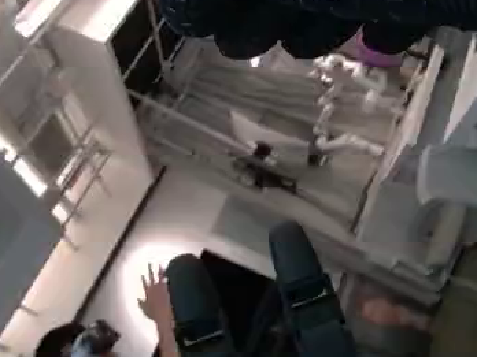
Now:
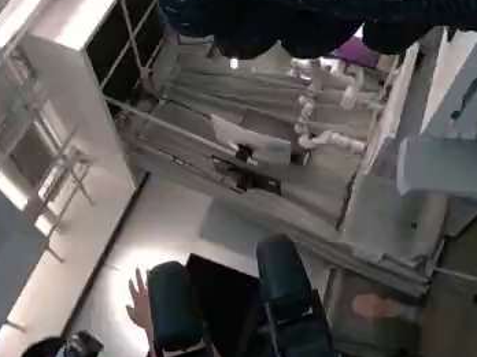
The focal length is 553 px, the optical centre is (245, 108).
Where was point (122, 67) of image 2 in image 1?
[144, 61]
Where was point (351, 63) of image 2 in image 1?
[374, 67]
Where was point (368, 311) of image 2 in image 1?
[378, 316]
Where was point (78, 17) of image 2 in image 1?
[105, 9]
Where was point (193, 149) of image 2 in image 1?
[211, 145]
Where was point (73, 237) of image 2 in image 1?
[88, 226]
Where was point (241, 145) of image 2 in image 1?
[259, 144]
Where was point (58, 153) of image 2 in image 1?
[77, 143]
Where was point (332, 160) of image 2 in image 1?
[349, 164]
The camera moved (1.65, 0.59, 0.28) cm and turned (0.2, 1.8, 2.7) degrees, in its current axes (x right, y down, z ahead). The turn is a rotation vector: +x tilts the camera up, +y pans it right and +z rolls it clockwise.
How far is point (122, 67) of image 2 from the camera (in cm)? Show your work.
Match in image 1: (144, 61)
Lens distortion: small
With the camera's turn undone = (144, 61) rotated by (-0.2, -1.8, -2.7) degrees = (124, 68)
Disparity in x = 124 - 122 = 2 px, too small to triangulate
Depth by eye ≈ 479.8 cm
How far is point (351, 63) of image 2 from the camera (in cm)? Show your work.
Match in image 1: (374, 67)
Lens distortion: small
With the camera's turn undone = (374, 67) rotated by (-0.2, -1.8, -2.7) degrees = (354, 64)
Disparity in x = 354 - 351 = 3 px, too small to triangulate
Depth by eye ≈ 382.9 cm
